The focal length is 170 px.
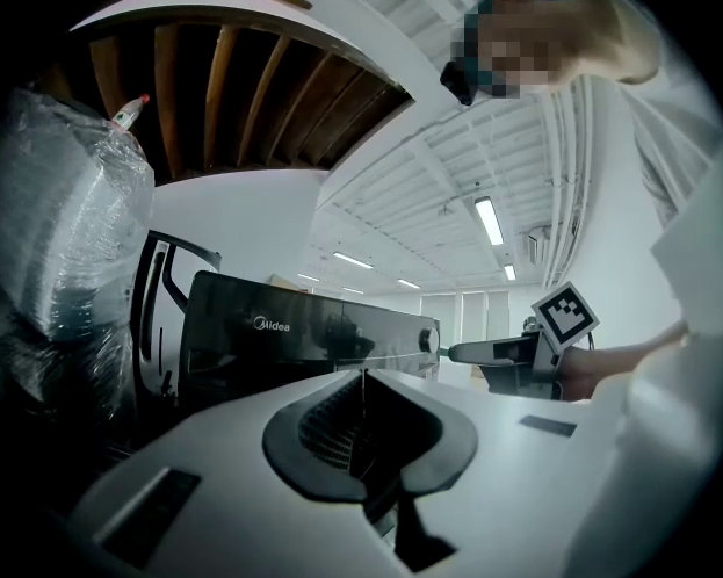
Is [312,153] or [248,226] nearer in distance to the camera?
[248,226]

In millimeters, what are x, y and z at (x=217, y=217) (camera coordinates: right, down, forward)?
(-1174, -581, 1131)

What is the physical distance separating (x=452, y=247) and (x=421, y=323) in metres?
3.57

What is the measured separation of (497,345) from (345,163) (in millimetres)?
1961

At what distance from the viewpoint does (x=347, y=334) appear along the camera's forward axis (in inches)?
10.59

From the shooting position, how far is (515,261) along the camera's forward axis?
3370 mm

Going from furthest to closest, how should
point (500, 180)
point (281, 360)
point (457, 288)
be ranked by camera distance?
point (457, 288) → point (500, 180) → point (281, 360)

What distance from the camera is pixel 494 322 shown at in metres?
4.68

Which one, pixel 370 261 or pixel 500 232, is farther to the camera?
pixel 370 261

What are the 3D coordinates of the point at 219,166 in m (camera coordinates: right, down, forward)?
(-1.197, -1.036, 1.050)

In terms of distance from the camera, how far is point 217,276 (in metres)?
0.17

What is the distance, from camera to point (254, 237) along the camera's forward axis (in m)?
1.36

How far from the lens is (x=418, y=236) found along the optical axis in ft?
10.58

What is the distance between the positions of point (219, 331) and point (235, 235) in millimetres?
1486

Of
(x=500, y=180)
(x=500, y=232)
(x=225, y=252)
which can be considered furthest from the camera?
(x=500, y=232)

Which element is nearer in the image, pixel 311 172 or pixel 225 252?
pixel 225 252

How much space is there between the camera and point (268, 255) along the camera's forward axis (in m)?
1.47

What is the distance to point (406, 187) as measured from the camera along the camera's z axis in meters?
2.08

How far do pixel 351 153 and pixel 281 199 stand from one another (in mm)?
819

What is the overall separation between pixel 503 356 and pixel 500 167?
2.34 m

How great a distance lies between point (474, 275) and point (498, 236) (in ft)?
8.70

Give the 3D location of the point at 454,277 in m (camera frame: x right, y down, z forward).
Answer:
(2.766, -0.325, 4.871)

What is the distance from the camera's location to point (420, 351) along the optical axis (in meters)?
0.40
